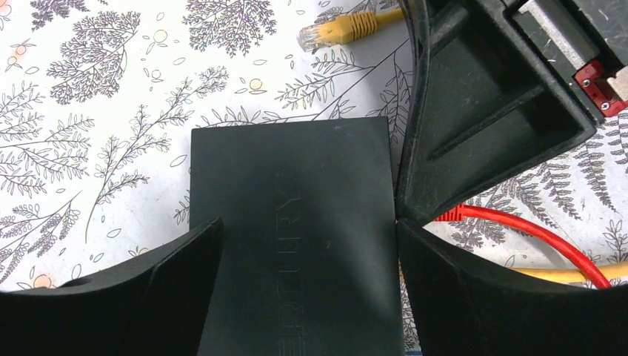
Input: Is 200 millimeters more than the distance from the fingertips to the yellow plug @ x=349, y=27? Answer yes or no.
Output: yes
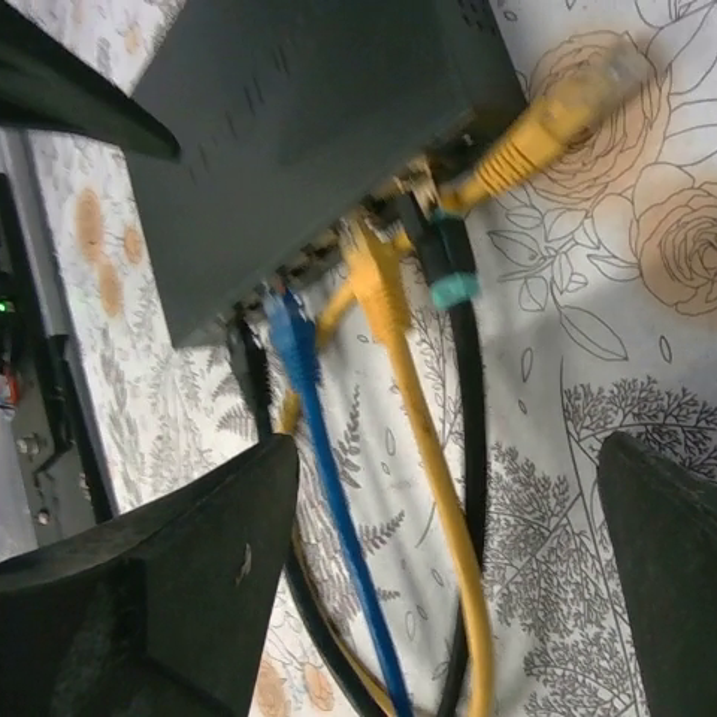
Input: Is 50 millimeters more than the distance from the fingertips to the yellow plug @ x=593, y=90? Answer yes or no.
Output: no
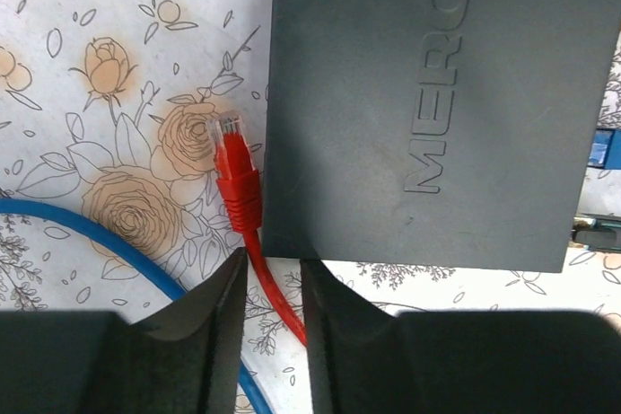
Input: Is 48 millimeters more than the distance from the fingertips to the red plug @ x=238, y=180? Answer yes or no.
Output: yes
